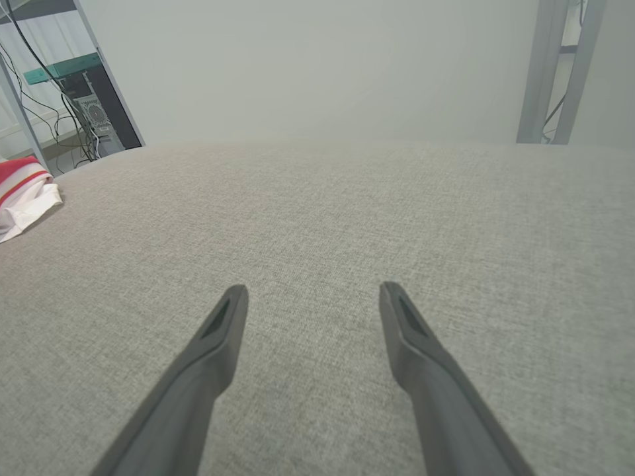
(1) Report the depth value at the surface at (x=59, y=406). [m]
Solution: 0.115 m
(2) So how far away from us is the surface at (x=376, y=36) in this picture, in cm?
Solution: 52.4 cm
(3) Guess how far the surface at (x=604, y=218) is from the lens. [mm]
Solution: 150 mm
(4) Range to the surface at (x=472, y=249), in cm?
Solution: 14.4 cm
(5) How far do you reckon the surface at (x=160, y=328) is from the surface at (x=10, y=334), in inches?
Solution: 3.6 in
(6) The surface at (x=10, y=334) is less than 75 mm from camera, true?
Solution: no
